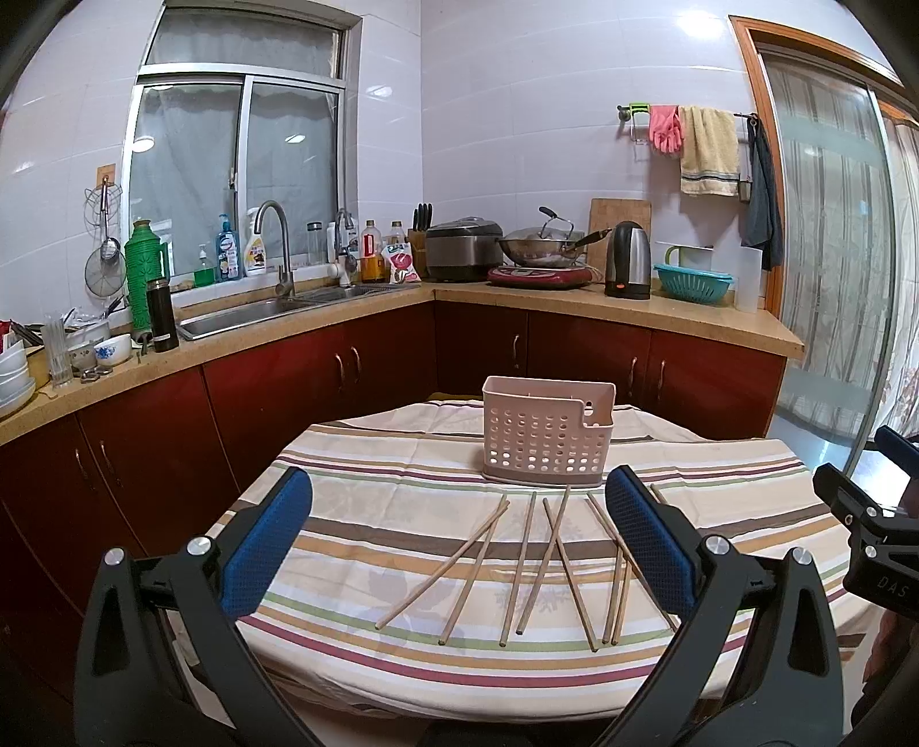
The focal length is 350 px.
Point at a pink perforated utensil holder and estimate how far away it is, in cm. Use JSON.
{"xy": [547, 431], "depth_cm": 46.7}
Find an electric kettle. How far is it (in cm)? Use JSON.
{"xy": [626, 247], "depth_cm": 89.2}
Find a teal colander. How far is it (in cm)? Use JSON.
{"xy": [697, 286], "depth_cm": 90.3}
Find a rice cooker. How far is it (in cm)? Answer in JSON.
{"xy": [464, 250], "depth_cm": 124.5}
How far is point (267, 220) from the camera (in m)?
1.21
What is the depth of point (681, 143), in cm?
88.3
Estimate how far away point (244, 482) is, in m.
0.75
